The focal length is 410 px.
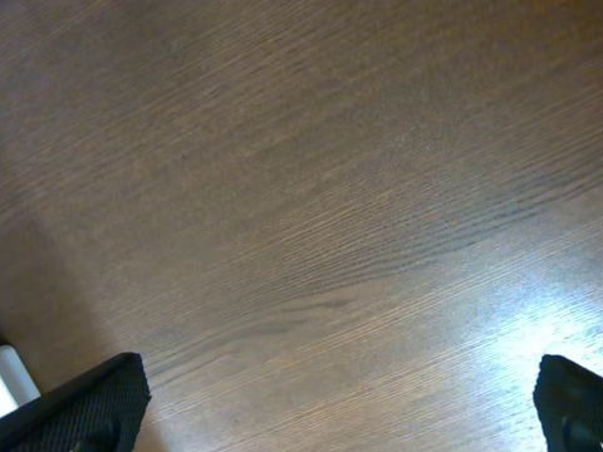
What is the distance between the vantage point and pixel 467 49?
10.92 inches

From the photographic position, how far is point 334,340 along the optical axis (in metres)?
0.322

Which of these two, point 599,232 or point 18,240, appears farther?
point 18,240

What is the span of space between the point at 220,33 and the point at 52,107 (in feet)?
0.461

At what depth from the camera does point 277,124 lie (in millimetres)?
303

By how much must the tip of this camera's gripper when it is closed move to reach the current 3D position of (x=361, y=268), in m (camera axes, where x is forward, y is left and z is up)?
(0.216, -0.038, 0.002)

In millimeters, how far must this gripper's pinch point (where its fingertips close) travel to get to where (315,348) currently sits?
239

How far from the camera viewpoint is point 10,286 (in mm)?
350

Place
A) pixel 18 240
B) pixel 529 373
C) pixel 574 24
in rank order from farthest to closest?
pixel 18 240 → pixel 529 373 → pixel 574 24

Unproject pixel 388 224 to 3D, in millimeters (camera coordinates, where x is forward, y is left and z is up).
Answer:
(303, -66, 1)

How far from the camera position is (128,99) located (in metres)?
0.314

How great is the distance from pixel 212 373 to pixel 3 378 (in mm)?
147

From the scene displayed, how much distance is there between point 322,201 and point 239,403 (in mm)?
181

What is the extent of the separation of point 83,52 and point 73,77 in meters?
0.020

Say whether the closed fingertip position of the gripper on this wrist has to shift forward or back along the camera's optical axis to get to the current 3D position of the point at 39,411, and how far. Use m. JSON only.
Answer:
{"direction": "back", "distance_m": 0.025}

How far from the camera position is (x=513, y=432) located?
0.315 m

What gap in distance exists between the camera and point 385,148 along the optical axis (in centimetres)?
29.5

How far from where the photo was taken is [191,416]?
34.8cm

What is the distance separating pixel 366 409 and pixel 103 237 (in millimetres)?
250

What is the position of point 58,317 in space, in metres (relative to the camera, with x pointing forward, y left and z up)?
(0.349, 0.197, -0.074)

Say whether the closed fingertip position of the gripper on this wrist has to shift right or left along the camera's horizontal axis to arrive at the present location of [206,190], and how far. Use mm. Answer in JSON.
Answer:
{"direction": "left", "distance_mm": 79}

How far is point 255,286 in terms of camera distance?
0.323 meters

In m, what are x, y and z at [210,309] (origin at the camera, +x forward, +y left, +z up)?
(0.331, 0.071, -0.066)

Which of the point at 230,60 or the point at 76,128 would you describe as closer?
the point at 230,60

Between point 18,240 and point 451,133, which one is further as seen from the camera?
point 18,240

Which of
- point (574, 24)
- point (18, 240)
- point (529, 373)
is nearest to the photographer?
point (574, 24)

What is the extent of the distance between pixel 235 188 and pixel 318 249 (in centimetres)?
7.8
